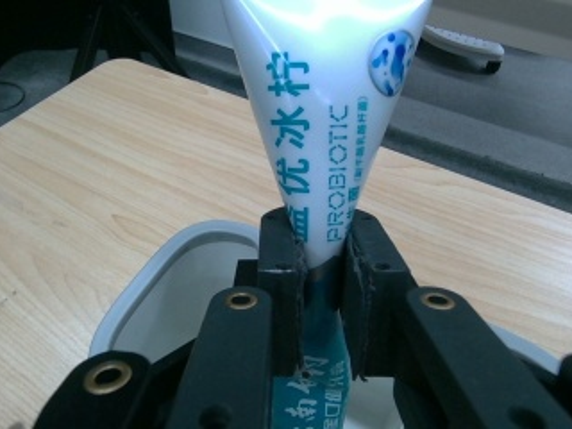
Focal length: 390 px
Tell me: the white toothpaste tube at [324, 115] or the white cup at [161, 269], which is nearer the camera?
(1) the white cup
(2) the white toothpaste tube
2
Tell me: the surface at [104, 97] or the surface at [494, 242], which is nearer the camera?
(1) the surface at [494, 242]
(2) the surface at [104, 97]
1
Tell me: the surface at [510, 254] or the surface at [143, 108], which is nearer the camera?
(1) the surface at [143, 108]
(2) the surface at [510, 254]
2
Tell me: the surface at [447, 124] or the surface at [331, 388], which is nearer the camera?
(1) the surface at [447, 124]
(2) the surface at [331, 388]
2
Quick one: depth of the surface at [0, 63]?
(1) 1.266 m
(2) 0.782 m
1
